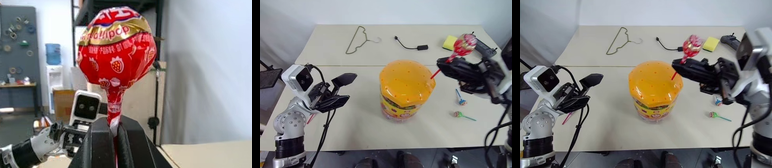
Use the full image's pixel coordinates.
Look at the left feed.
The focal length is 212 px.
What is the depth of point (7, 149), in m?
0.39
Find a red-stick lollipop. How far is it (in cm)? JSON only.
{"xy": [117, 46], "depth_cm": 8.2}
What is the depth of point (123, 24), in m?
0.08
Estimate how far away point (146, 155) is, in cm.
6.7
